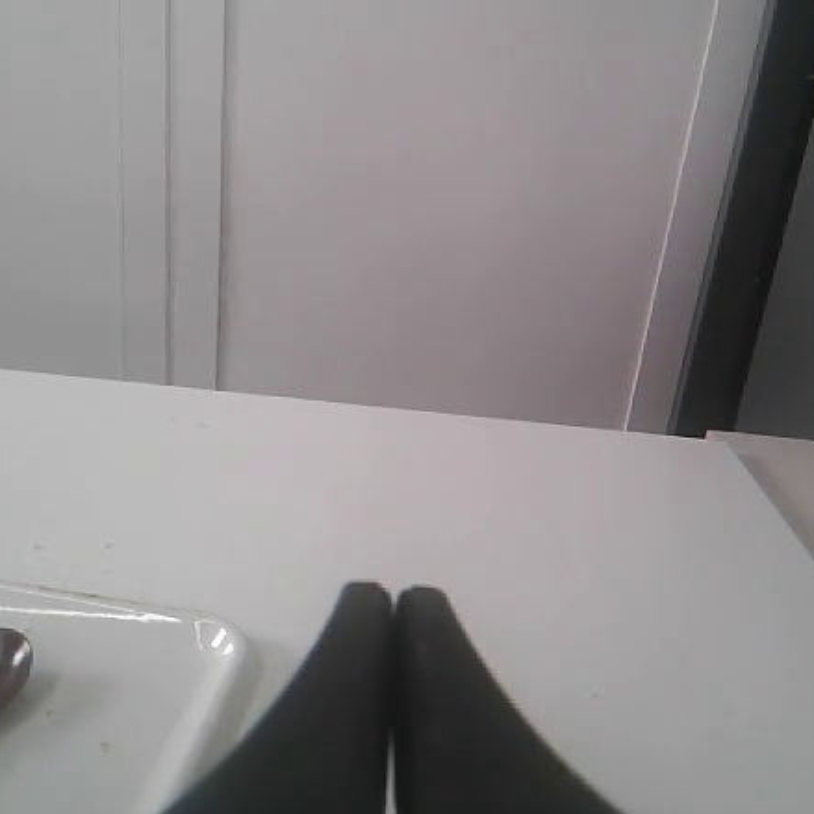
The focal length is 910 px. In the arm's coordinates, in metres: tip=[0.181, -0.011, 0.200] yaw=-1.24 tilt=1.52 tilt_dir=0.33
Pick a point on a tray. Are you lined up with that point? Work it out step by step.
Tray: at (204, 640)
Going straight down, the gripper lands: below the image
Offset right in the image ≈ -0.082 m
Offset up in the image ≈ 0.273 m
Image right, in the arm's axes = (cos(yaw), sin(yaw)) = (cos(-1.24), sin(-1.24)) = (0.325, -0.946)
Image up, in the arm's axes = (-sin(yaw), cos(yaw)) = (0.946, 0.325)
Move = offset right · image right + offset up · image up = -0.082 · (0.325, -0.946) + 0.273 · (0.946, 0.325) = (0.232, 0.166) m
Goal = tip + move = (0.181, -0.011) + (0.232, 0.166) = (0.413, 0.155) m
Length of the move = √(0.232² + 0.166²) = 0.285 m
Lined up (within 0.02 m)? 0.285 ≥ 0.02, so no
